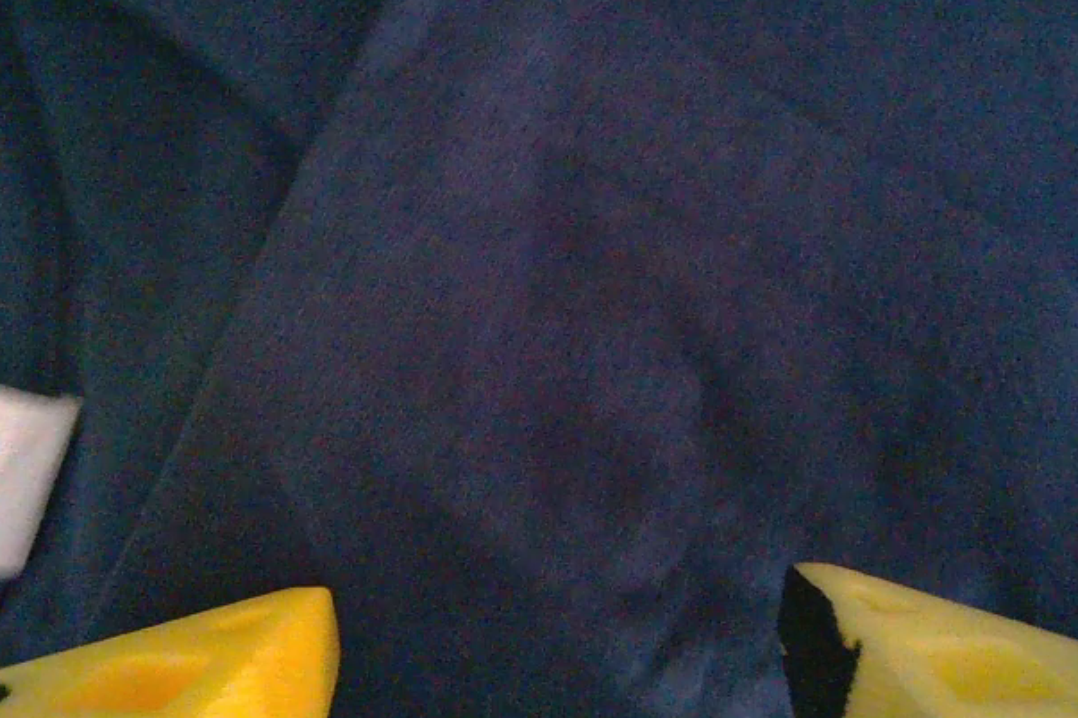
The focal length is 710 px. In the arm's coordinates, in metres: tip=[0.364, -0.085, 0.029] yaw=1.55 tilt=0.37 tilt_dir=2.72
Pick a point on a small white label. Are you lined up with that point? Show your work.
Small white label: pixel (29, 429)
Spot straight below the gripper: (547, 571)
Offset right in the picture ≈ -0.070 m
Offset up in the picture ≈ 0.025 m
Picture right, in the arm's axes = (cos(yaw), sin(yaw)) = (cos(1.55), sin(1.55)) = (0.021, 1.000)
Picture up, in the arm's axes = (-sin(yaw), cos(yaw)) = (-1.000, 0.021)
Move = offset right × picture right + offset up × picture up = -0.070 × (0.021, 1.000) + 0.025 × (-1.000, 0.021) = (-0.026, -0.069) m
New position = tip + move = (0.364, -0.085) + (-0.026, -0.069) = (0.338, -0.154) m
Length of the move = √((-0.026)² + (-0.069)²) = 0.074 m
Lined up (within 0.02 m)? 0.074 ≥ 0.02, so no
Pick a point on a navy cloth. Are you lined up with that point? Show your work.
Navy cloth: pixel (522, 283)
Spot straight below the gripper: (547, 571)
Offset right in the picture ≈ -0.002 m
Offset up in the picture ≈ 0.042 m
Picture right, in the arm's axes = (cos(yaw), sin(yaw)) = (cos(1.55), sin(1.55)) = (0.021, 1.000)
Picture up, in the arm's axes = (-sin(yaw), cos(yaw)) = (-1.000, 0.021)
Move = offset right × picture right + offset up × picture up = -0.002 × (0.021, 1.000) + 0.042 × (-1.000, 0.021) = (-0.042, -0.001) m
New position = tip + move = (0.364, -0.085) + (-0.042, -0.001) = (0.322, -0.086) m
Length of the move = √((-0.042)² + (-0.001)²) = 0.042 m
Lined up (within 0.02 m)? 0.042 ≥ 0.02, so no
